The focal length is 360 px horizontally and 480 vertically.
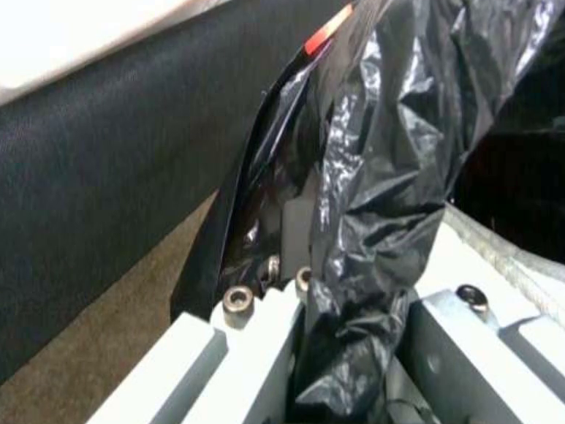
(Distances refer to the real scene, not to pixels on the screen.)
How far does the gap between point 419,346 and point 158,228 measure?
0.271 meters

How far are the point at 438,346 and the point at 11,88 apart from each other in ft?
0.684

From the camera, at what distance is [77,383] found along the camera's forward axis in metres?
0.426

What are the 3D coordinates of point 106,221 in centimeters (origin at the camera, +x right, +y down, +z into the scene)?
(-13.1, 0.5, 26.9)

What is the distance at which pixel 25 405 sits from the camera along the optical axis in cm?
40.6

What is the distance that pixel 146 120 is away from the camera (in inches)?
10.20

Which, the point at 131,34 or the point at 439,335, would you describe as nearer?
the point at 439,335

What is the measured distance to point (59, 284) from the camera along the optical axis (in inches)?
10.27

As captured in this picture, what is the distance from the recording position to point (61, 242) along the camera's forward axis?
0.246 meters

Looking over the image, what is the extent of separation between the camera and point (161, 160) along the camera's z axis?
28.6 centimetres

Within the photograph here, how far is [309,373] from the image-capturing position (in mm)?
87

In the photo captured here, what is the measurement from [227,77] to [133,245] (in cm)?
13.3

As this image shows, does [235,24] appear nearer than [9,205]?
No

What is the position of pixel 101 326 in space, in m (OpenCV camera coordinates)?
(-0.227, 0.108, 0.461)

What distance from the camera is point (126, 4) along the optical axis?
0.645ft

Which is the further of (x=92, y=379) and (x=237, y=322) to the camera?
(x=92, y=379)

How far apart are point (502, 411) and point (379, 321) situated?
0.089 feet
